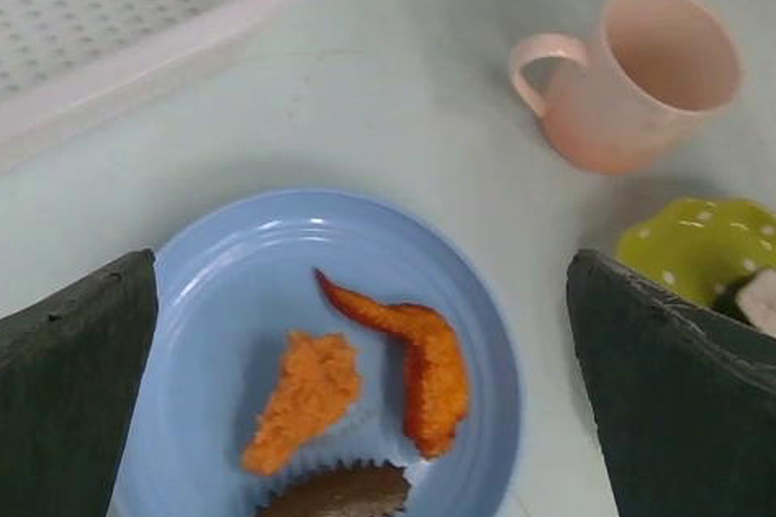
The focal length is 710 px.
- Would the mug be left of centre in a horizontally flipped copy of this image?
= yes
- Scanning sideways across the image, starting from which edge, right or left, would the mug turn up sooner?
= right
